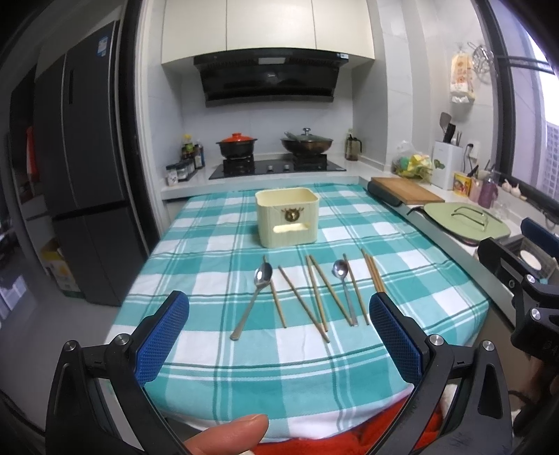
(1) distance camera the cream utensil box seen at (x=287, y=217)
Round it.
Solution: 0.54 meters
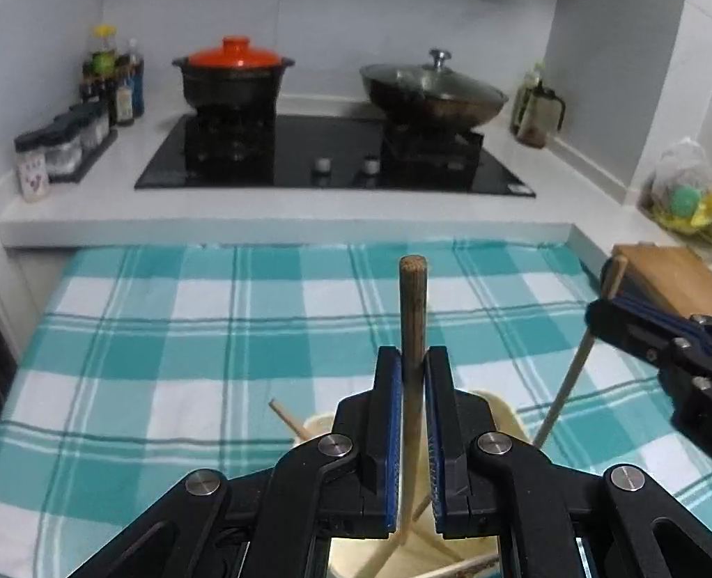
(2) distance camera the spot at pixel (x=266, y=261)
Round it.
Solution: 0.61 meters
